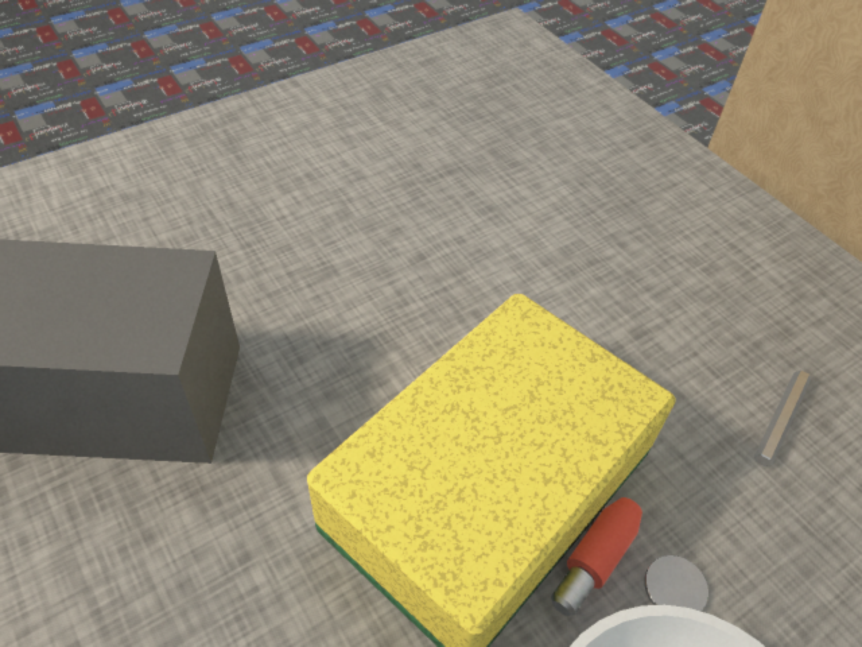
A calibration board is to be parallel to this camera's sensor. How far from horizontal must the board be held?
Approx. 39 deg
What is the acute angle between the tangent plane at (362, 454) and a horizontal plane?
Approx. 0 deg
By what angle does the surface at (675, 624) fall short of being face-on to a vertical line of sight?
Approx. 65 deg
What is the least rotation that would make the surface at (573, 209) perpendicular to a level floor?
Approx. 90 deg
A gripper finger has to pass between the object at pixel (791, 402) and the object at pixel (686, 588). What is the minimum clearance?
Approx. 5.0 centimetres
